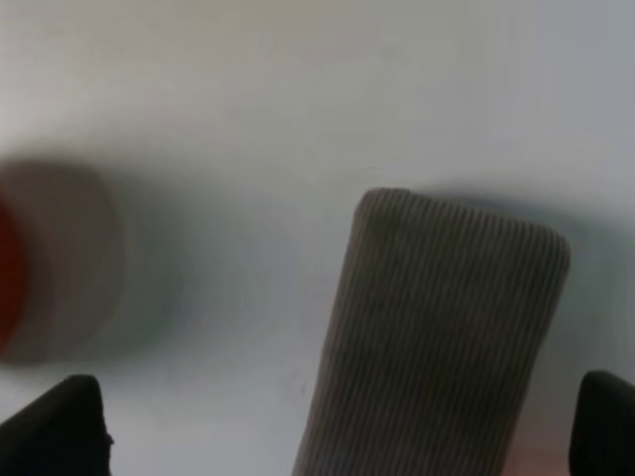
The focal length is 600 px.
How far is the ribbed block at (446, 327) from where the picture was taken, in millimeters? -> 159 millimeters or so.
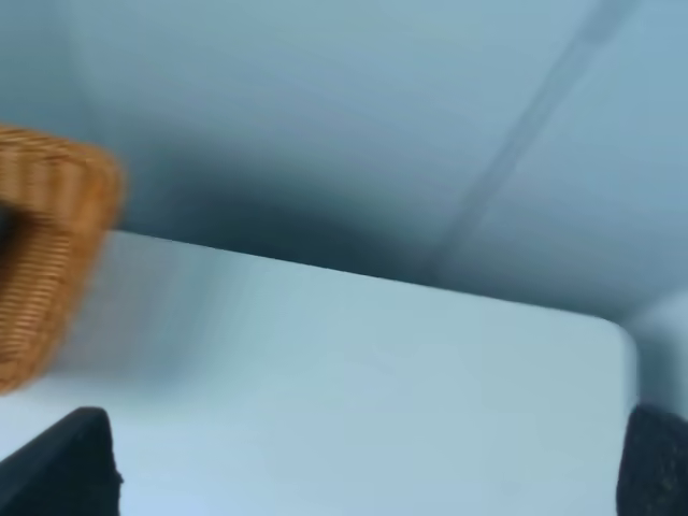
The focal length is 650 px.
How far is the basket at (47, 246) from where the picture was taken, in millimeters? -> 558 millimeters or so.
